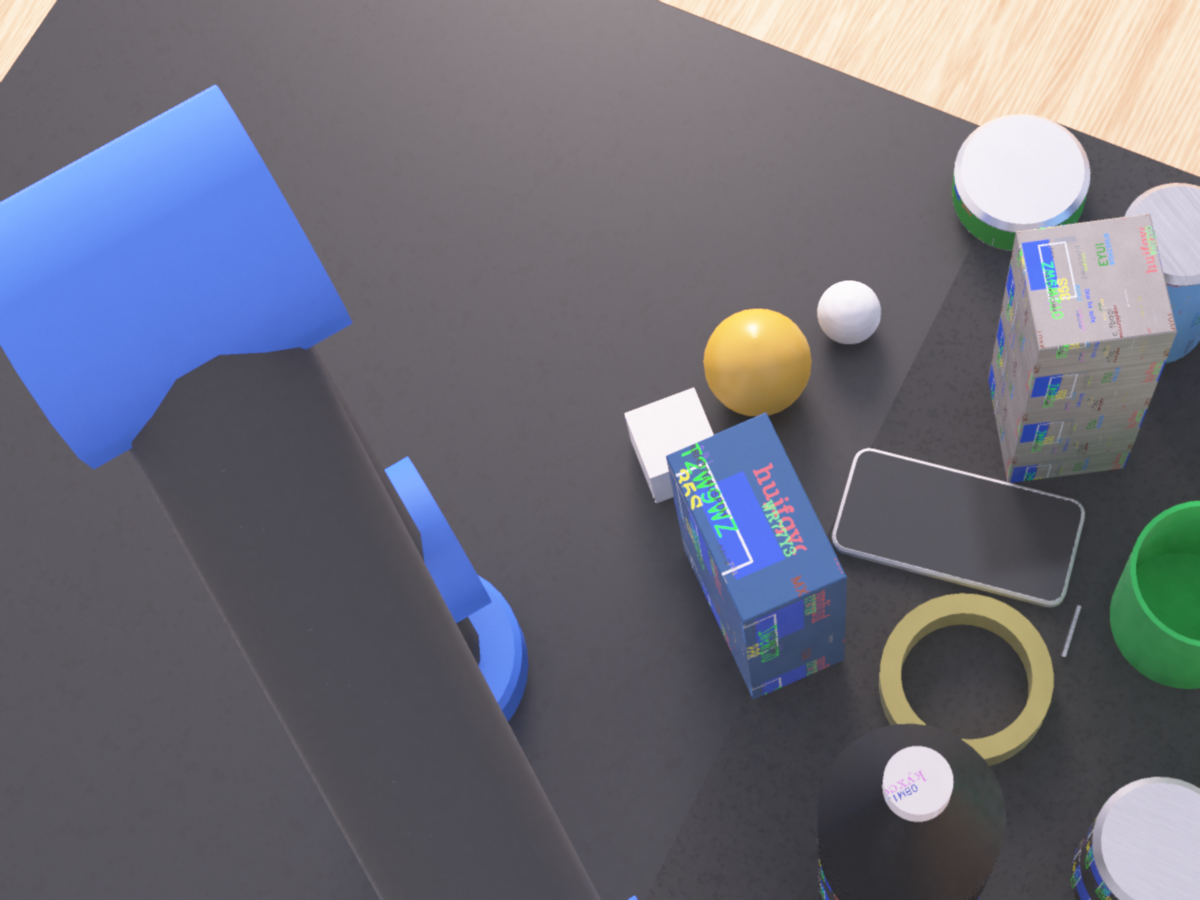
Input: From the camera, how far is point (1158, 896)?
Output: 1.05 metres
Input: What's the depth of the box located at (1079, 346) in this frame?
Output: 1.07 metres
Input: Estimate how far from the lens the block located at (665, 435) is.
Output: 1.25 metres
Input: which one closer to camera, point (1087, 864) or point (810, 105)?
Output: point (1087, 864)
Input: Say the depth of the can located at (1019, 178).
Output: 1.29 metres
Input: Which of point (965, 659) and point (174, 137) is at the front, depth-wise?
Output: point (174, 137)
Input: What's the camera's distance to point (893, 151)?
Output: 1.35 metres
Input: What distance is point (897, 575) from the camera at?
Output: 1.24 metres
